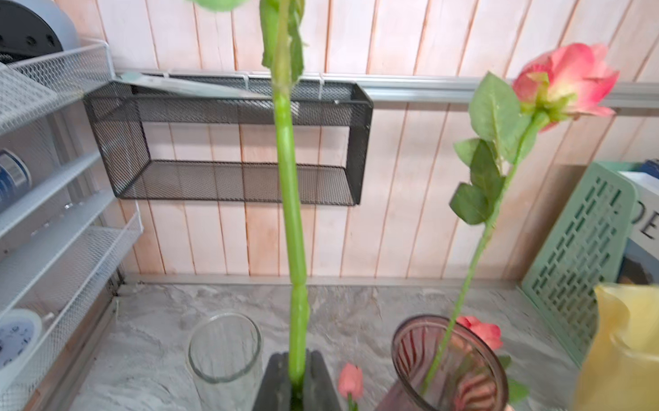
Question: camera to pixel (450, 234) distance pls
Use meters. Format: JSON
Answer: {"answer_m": 0.653}

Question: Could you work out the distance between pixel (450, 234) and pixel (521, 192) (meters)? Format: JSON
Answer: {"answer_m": 0.146}

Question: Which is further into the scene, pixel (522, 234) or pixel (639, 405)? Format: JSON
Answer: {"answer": "pixel (522, 234)"}

